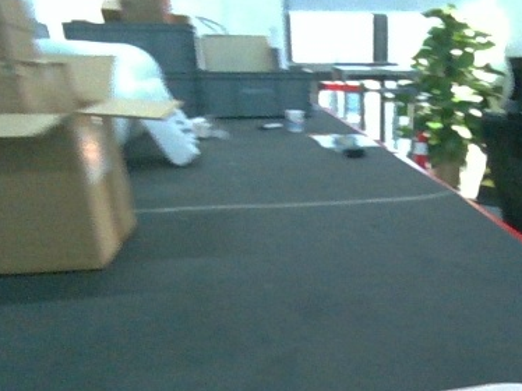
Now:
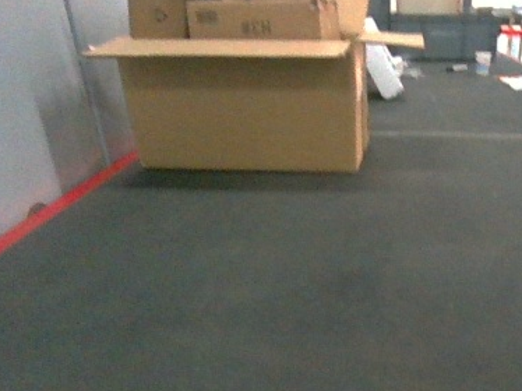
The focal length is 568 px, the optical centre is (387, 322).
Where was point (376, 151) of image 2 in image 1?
[142, 235]
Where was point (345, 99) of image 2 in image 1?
[70, 184]
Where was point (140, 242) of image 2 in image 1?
out of view
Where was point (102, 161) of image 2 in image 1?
out of view
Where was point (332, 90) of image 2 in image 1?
[49, 173]
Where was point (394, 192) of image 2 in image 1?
[143, 292]
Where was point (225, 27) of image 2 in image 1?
out of view
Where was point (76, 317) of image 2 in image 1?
out of view
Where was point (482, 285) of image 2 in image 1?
out of view
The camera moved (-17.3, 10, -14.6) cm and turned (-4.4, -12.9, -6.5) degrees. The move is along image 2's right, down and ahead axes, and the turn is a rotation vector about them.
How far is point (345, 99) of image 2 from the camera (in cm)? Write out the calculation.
Same point in image 1: (70, 184)
Lens distortion: small
With the camera's turn undone = (70, 184) rotated by (4.4, 12.9, 6.5) degrees = (234, 125)
Parallax in x = 234 - 345 = -111 px
Pixels from centre = 234 - 387 = -153 px
Depth = (focal length * move right - pixels from centre * move ahead) / parallax = (568 * (-17.3) - (-153) * (-14.6)) / (-111) = (-9826.4 - 2233.8) / (-111) = -12060.2 / (-111) = 108.7 cm
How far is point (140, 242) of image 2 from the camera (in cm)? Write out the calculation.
Same point in image 1: out of view, so can't triangulate
Depth by eye: about 85.3 cm
